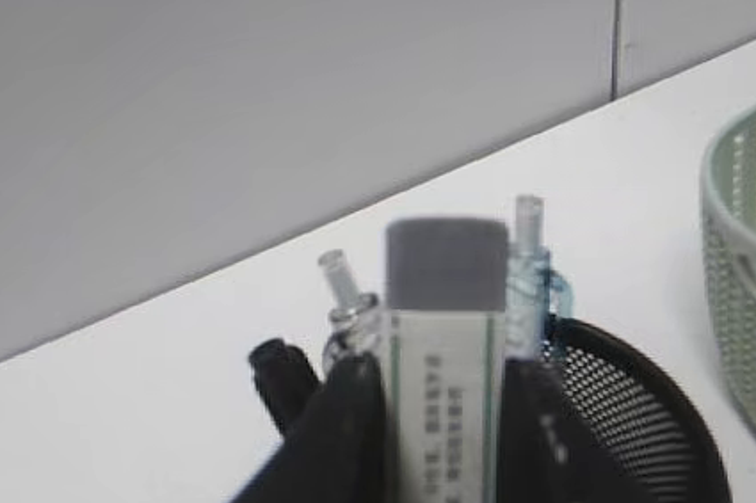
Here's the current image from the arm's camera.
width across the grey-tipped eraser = 1.4 cm.
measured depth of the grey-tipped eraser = 10.6 cm.
